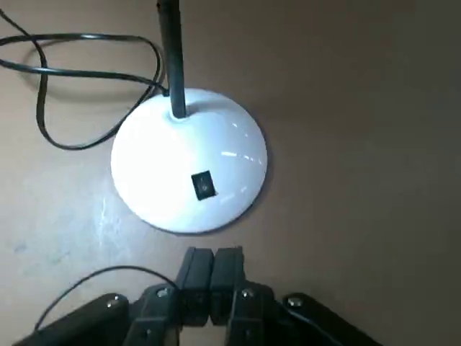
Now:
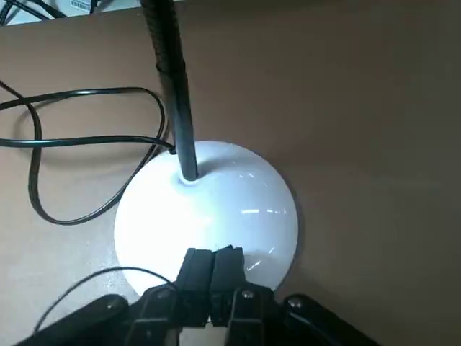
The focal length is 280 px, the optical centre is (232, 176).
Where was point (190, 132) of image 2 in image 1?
[181, 69]
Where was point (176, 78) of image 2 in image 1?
[173, 16]
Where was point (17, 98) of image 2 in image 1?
[23, 34]
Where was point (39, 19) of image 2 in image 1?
out of view
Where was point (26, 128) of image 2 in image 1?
[33, 62]
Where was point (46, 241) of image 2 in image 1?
[52, 161]
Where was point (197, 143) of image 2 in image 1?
[186, 88]
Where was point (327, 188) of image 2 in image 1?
[296, 139]
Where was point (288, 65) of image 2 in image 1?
[276, 30]
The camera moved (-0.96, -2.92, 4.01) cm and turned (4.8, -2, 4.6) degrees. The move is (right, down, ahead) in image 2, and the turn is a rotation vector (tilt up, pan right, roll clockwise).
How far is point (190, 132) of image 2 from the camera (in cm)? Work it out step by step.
Same point in image 1: (181, 69)
Lens distortion: small
Without the rotation = (181, 69) rotated by (-4.8, 2, -4.6) degrees = (185, 99)
Disparity in y = 99 - 132 = -33 px
Pixels from centre = 99 - 176 = -77 px
Depth = (focal length * move down - pixels from centre * move ahead) / disparity = (280 * (-2.92) - (-77) * 4.01) / (-33) = (-817.6 - (-308.77)) / (-33) = -508.83 / (-33) = 15.4 cm
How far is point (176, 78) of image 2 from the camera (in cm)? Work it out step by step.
Same point in image 1: (173, 16)
Lens distortion: small
Without the rotation = (173, 16) rotated by (-4.8, 2, -4.6) degrees = (174, 51)
Disparity in y = 51 - 78 = -27 px
Pixels from centre = 51 - 176 = -125 px
Depth = (focal length * move down - pixels from centre * move ahead) / disparity = (280 * (-2.92) - (-125) * 4.01) / (-27) = (-817.6 - (-501.25)) / (-27) = -316.35 / (-27) = 11.7 cm
